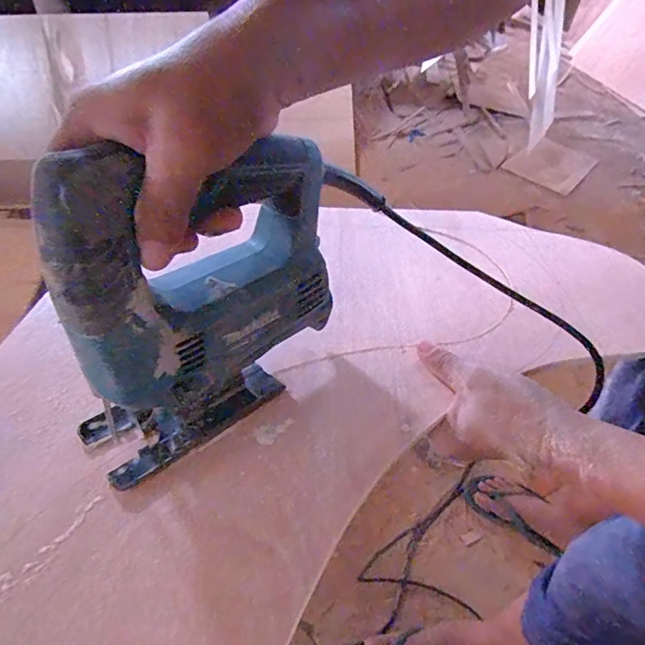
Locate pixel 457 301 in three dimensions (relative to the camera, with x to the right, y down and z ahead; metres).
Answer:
(0.141, -0.022, 0.479)

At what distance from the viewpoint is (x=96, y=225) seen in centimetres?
21.8

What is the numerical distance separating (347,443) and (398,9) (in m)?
0.285

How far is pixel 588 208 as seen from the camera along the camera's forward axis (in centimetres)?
213.8

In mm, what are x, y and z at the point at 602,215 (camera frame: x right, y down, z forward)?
(1279, -488, 2105)

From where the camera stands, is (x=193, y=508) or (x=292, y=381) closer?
(x=193, y=508)

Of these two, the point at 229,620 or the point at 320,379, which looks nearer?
the point at 229,620

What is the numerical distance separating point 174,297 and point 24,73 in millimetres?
1957

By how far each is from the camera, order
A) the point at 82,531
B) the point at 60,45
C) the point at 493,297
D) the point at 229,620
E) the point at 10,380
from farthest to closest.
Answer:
the point at 60,45, the point at 493,297, the point at 10,380, the point at 82,531, the point at 229,620

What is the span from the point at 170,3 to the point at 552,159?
5.972 ft

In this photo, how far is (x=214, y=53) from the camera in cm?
22.5

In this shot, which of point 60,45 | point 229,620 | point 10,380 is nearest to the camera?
point 229,620

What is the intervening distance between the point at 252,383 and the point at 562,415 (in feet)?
0.757

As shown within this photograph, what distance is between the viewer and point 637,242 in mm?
2020

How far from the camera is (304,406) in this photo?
362 millimetres

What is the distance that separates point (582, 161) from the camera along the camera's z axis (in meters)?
2.308

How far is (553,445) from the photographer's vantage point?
0.318 m

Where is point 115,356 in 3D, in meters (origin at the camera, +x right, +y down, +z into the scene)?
(-0.113, 0.018, 0.252)

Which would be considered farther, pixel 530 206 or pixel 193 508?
pixel 530 206

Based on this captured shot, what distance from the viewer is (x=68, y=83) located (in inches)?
66.88

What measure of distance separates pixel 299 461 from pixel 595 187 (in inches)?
96.13

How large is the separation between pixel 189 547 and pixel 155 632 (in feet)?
0.147

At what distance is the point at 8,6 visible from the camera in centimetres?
167.2
